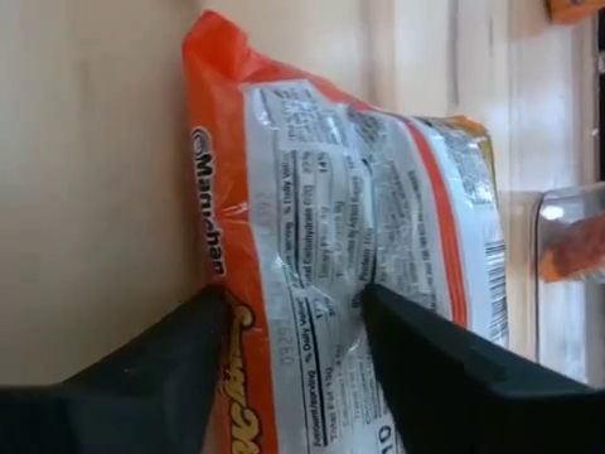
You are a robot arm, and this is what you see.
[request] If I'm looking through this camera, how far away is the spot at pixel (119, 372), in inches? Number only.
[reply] 2.3
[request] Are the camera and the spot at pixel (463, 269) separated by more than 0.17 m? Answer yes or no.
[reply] no
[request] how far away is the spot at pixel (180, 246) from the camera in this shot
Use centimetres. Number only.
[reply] 10.4
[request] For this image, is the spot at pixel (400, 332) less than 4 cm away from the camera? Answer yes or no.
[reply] no
